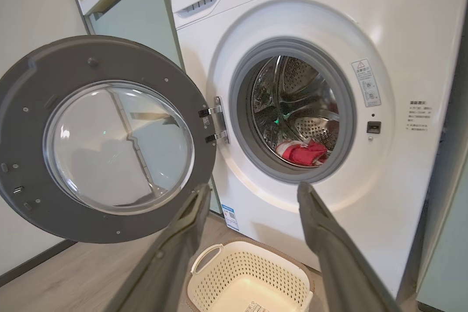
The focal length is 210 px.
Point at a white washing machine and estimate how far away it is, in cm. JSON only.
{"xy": [327, 68], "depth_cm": 38.3}
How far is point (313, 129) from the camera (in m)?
0.796
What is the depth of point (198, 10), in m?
0.478
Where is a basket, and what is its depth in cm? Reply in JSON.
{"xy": [251, 279], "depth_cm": 64.9}
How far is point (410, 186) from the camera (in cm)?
37.0
